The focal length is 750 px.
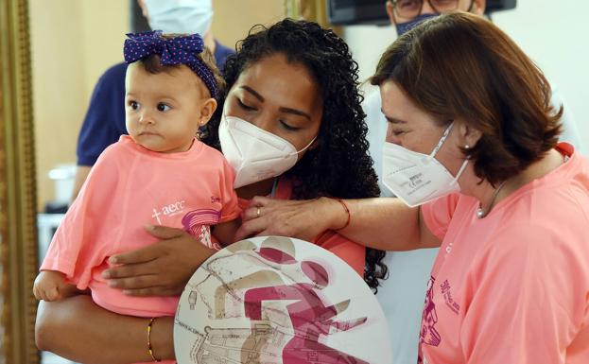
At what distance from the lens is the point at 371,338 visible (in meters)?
1.32

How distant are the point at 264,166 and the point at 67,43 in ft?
4.36

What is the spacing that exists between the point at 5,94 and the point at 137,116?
1.37 m

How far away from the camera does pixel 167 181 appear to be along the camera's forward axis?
1.40 metres

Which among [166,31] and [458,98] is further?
[166,31]

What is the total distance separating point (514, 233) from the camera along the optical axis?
1.14 m

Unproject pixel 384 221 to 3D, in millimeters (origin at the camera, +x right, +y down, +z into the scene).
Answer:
(192, 85, 1602)

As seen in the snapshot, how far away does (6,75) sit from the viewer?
101 inches

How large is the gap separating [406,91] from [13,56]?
1.77m

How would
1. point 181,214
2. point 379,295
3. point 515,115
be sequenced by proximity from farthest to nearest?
point 379,295 > point 181,214 > point 515,115

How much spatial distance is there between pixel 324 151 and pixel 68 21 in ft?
4.46

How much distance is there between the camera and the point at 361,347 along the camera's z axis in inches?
51.6

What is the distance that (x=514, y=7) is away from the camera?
9.02 ft

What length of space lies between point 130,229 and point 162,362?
255 mm

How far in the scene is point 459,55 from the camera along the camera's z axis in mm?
1217

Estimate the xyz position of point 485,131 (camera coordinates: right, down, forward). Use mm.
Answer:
(306, -80, 1199)

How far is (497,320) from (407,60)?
451mm

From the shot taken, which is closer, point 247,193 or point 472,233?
point 472,233

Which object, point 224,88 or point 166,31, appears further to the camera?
point 166,31

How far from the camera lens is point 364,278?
67.7 inches

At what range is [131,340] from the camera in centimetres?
136

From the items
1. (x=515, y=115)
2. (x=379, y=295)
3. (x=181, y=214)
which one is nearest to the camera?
(x=515, y=115)

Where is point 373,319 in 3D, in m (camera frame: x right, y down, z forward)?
(0.14, 0.24, 1.33)
